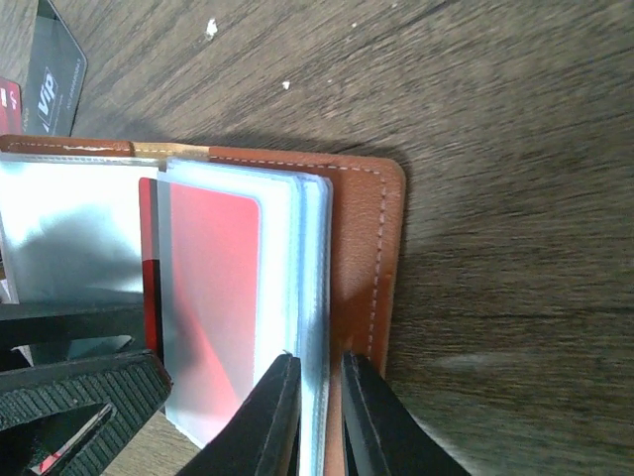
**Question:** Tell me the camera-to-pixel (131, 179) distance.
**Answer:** 130 millimeters

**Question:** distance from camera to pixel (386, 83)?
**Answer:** 83 millimeters

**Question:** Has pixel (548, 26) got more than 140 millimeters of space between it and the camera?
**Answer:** No

